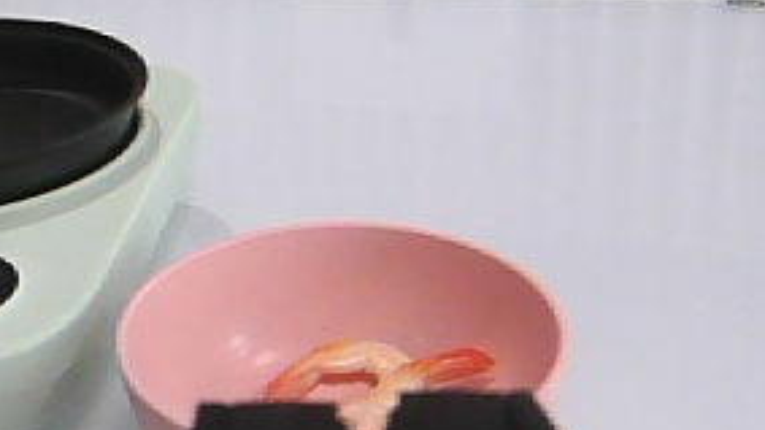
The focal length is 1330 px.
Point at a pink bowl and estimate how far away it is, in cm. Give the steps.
Position in the image: (250, 301)
Edges: (120, 360), (538, 286)
Size in pixels = sqrt((538 - 120)**2 + (360 - 286)**2) = 424 px
Physical size ~ 13.3 cm
Distance = focal length * physical size / size in pixels = 1330 * 13.3 / 424 = 41.7 cm
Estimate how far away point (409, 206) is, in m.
0.606
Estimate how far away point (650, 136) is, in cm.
68.1
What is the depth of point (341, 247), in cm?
45.2
